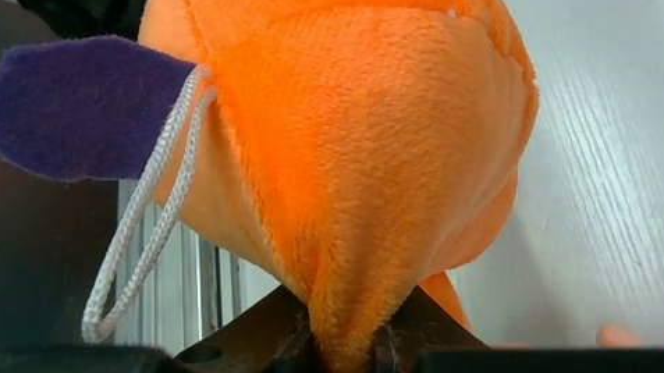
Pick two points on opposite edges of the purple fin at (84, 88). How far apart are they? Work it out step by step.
Real size ≈ 2.6 cm
Opposite edges: (51, 177), (105, 36)
Size in the image = √((105 - 51)² + (177 - 36)²) = 151 px
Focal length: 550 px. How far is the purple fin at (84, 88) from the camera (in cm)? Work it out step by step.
Depth = focal length × real size / size in the image = 550 × 2.6 / 151 = 9.5 cm
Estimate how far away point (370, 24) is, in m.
0.090
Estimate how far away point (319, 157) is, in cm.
8.6
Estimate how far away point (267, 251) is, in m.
0.091
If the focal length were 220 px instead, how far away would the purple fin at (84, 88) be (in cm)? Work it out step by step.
Depth = focal length × real size / size in the image = 220 × 2.6 / 151 = 3.8 cm
